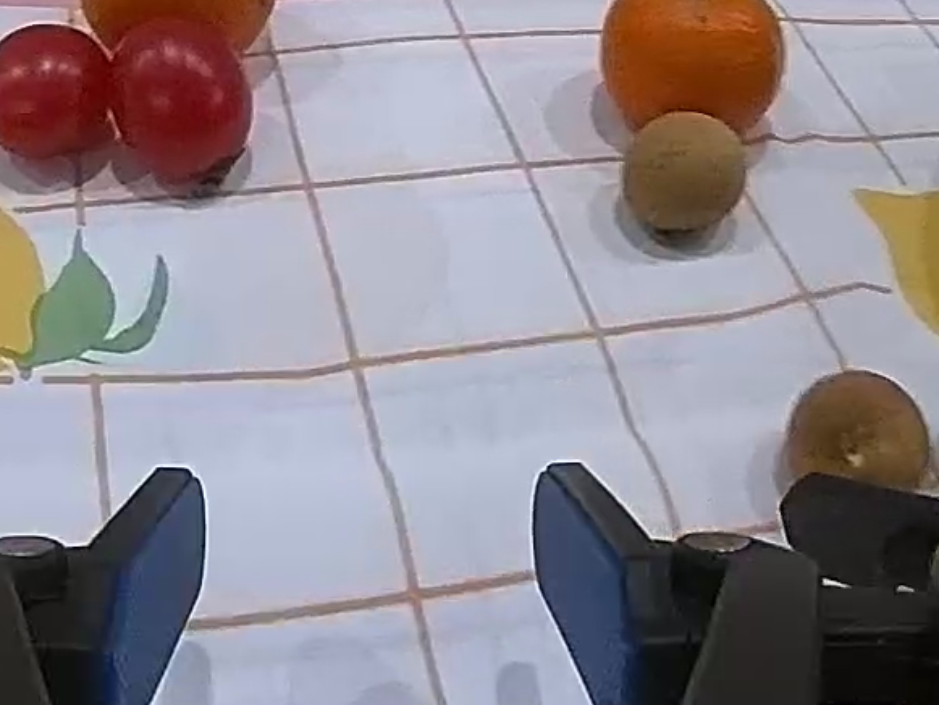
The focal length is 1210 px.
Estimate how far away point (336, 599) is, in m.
0.192
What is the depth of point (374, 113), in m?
0.278
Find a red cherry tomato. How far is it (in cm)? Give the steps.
Pixel: (42, 86)
Edge pixels: (43, 25), (43, 159)
Apparent size = 159 - 25 = 134 px
Real size ≈ 2.9 cm
Depth = focal length × real size / apparent size = 1210 × 2.9 / 134 = 26.2 cm
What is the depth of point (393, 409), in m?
0.219
